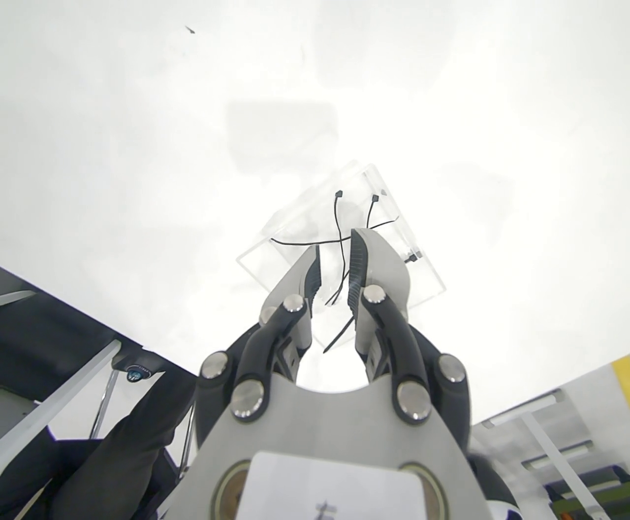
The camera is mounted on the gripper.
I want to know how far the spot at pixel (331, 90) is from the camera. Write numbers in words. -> Thirteen centimetres.
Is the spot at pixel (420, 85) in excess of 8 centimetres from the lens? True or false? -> True.
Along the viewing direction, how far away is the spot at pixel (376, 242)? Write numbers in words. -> Eleven centimetres.
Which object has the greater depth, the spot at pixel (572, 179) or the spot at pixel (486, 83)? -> The spot at pixel (572, 179).
